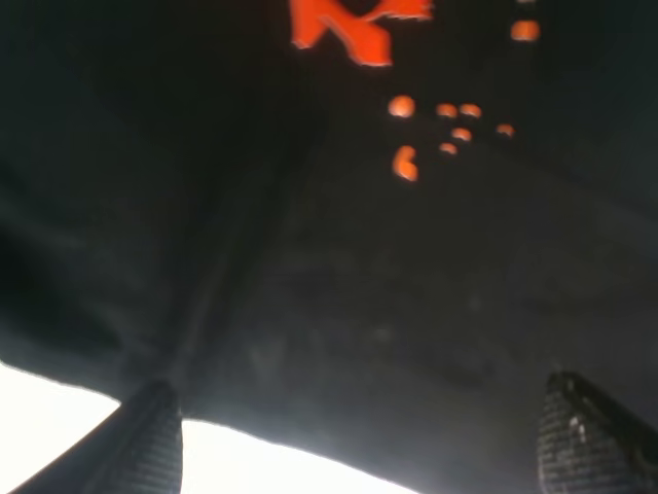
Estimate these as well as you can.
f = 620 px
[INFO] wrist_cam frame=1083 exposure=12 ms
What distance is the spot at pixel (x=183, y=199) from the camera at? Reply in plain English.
The spot at pixel (x=183, y=199) is at a depth of 17.2 centimeters.
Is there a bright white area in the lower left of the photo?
Yes, there is.
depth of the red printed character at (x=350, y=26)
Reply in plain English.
Along the camera's viewing axis, the red printed character at (x=350, y=26) is 16.6 centimeters out.
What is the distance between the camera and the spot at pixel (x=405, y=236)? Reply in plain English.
The spot at pixel (x=405, y=236) has a depth from the camera of 18.0 centimeters.
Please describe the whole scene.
A dark, nearly black surface with soft creases fills most of the view, with bright orange marks and dots near the top. A bright white area shows below its edge at the lower left. Two dark, ridged gripper fingers reach in from the bottom corners.
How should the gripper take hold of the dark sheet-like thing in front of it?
Close gently on an edge or fold.
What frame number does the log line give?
1083
